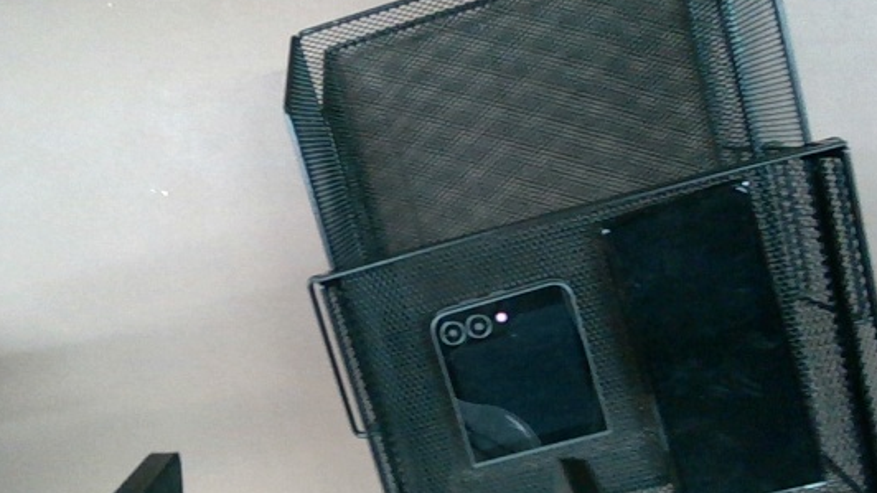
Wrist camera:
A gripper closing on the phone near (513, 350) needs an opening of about 70 mm.
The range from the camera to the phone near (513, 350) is 317 mm.
